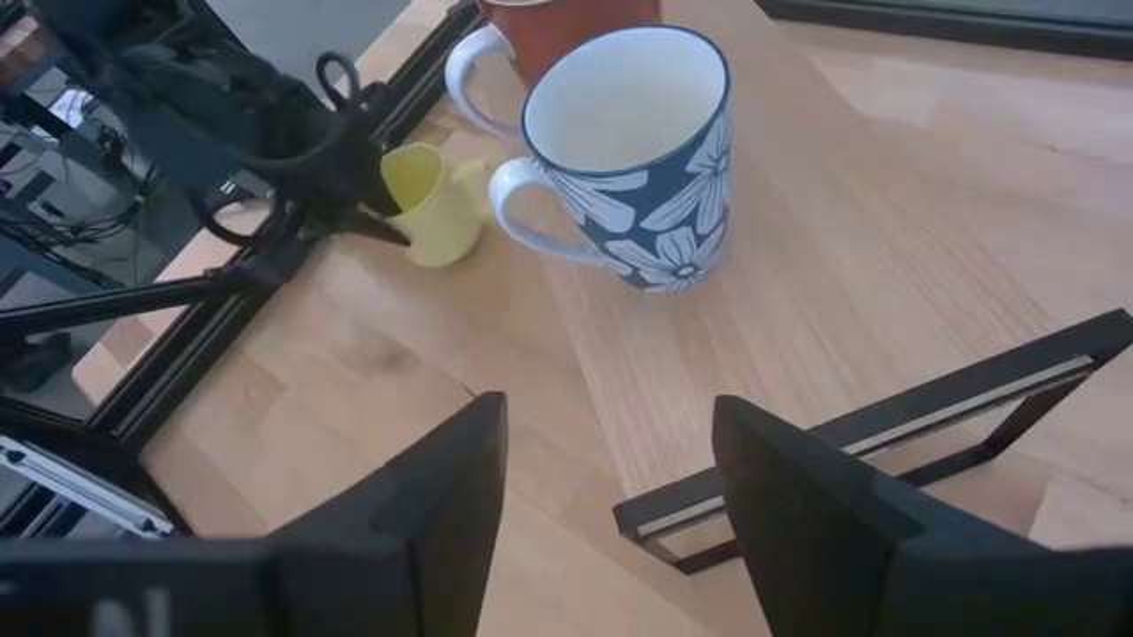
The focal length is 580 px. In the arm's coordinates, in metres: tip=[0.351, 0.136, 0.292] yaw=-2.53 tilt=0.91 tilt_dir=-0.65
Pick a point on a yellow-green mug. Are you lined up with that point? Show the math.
Yellow-green mug: pixel (443, 220)
Going straight down, the gripper lands at: (756, 560)
Error right in the picture ~ -0.223 m
Error up in the picture ~ 0.282 m
Picture right, in the arm's axes = (cos(yaw), sin(yaw)) = (cos(-2.53), sin(-2.53)) = (-0.819, -0.574)
Picture up, in the arm's axes = (-sin(yaw), cos(yaw)) = (0.574, -0.819)
Move = error right * picture right + error up * picture up = -0.223 * (-0.819, -0.574) + 0.282 * (0.574, -0.819) = (0.345, -0.103) m
Target = tip + move = (0.351, 0.136) + (0.345, -0.103) = (0.696, 0.033) m
Length of the move = sqrt(0.345**2 + (-0.103)**2) = 0.360 m
Lined up (within 0.02 m)? 0.360 >= 0.02, so no
